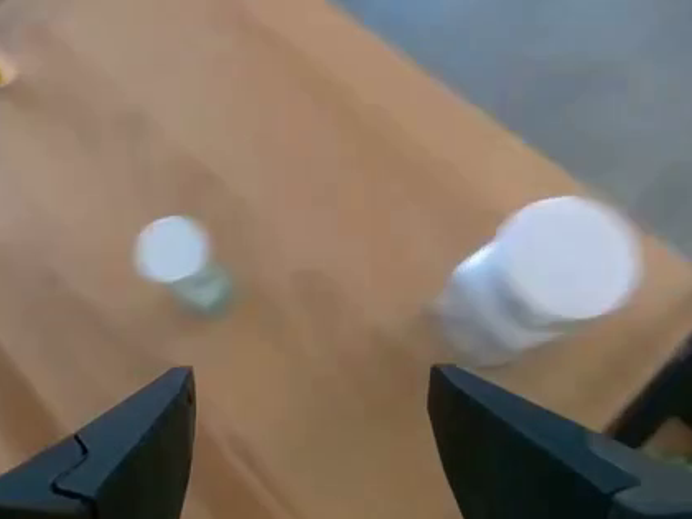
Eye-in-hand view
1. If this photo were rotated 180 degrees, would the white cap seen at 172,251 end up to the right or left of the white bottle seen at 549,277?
right
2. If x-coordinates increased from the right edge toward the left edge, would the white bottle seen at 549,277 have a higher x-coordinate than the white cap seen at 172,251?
no
